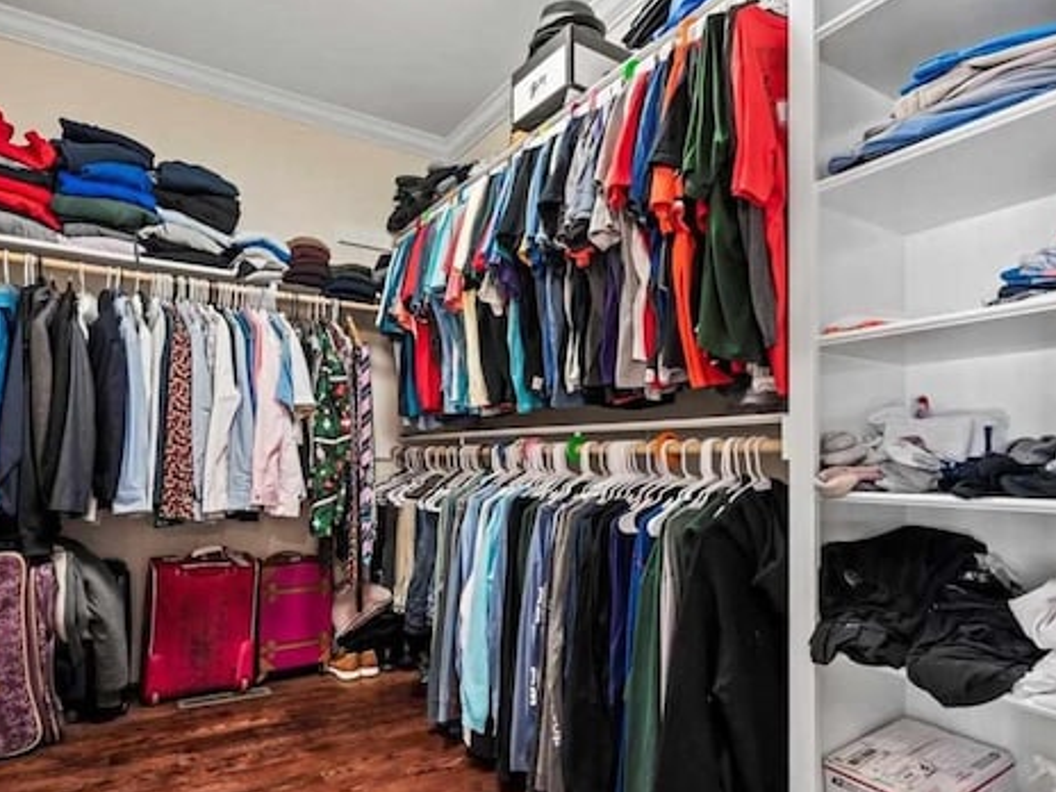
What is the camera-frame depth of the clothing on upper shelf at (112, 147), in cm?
257.2
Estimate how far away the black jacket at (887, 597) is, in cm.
123.6
